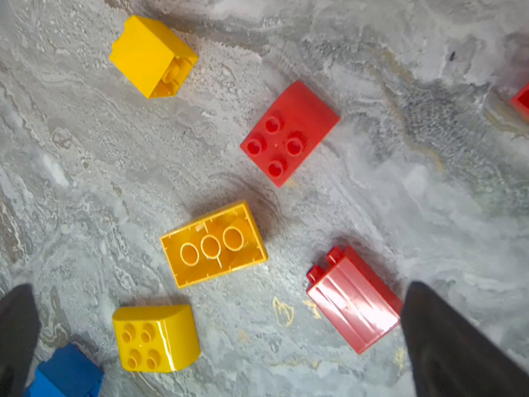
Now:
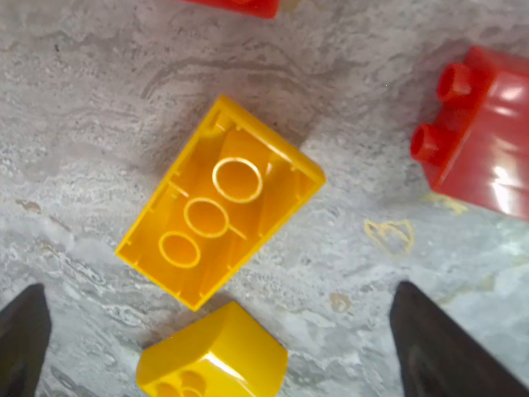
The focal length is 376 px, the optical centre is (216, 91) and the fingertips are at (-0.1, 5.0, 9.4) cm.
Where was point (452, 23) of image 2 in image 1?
[345, 231]
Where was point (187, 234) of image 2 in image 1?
[197, 249]
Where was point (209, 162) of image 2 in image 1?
[226, 224]
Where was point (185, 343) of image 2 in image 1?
[150, 312]
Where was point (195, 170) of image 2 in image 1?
[217, 224]
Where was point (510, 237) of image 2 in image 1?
[333, 344]
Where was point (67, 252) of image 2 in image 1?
[118, 224]
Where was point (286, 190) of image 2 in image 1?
[249, 255]
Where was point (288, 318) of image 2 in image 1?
[211, 332]
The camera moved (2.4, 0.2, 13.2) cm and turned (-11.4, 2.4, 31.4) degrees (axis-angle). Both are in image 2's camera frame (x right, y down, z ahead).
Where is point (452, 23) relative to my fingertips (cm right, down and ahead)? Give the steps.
Same point in image 1: (345, 231)
Lens distortion: small, but non-square pixels can throw off triangulation
Depth by eye ~ 9.1 cm
Right of the camera = (x - centre x) * depth / focal length = (452 - 216) * 9.1 / 376 = 5.7 cm
Down from the camera = (y - centre y) * depth / focal length = (23 - 91) * 9.1 / 376 = -1.6 cm
From the fingertips = (right, down, depth) - fingertips = (5.7, -1.6, 9.1) - (-0.1, 5.0, 9.4) = (5.8, -6.6, -0.3) cm
Would closing now pinch that exact spot? no
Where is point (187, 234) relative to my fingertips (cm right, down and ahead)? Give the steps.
Same point in image 1: (197, 249)
Lens distortion: small, but non-square pixels can throw off triangulation
Depth by eye ~ 11.0 cm
Right of the camera ~ -0.8 cm
Down from the camera ~ 3.9 cm
From the fingertips = (right, down, depth) - fingertips = (-0.8, 3.9, 11.0) - (-0.1, 5.0, 9.4) = (-0.7, -1.1, 1.6) cm
Would closing now pinch that exact spot? no
